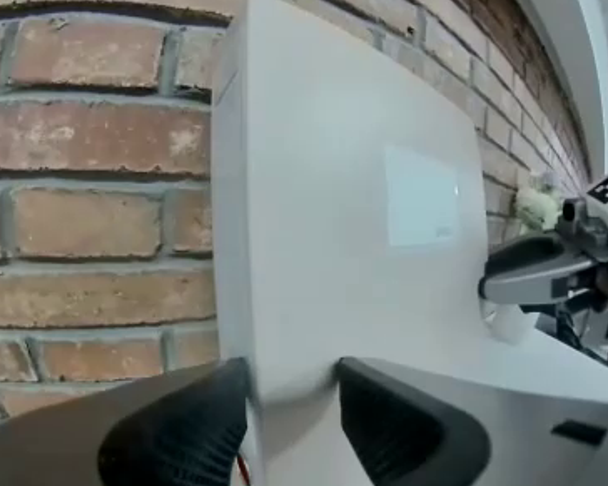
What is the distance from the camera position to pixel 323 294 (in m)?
0.104

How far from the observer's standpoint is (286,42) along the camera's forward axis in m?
0.095

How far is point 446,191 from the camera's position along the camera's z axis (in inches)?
5.75

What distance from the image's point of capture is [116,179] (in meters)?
0.146

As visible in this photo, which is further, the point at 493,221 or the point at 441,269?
the point at 493,221

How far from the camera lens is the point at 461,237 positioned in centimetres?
15.5

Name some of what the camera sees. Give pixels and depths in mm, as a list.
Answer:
- box (343, 189): 107 mm

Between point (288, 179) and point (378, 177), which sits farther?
point (378, 177)

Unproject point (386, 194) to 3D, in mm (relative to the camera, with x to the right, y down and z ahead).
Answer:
(40, -23, 119)

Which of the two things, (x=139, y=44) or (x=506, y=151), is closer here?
(x=139, y=44)

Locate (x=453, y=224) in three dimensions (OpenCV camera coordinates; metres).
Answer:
(0.096, -0.011, 0.150)

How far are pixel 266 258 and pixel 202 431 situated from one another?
6.3 centimetres

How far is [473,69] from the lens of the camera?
0.950 ft

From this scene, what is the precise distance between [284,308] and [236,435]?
0.054 meters

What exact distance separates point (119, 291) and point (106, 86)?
0.492ft

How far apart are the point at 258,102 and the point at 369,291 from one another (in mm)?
95

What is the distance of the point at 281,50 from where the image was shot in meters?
0.094

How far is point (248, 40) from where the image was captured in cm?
8.8
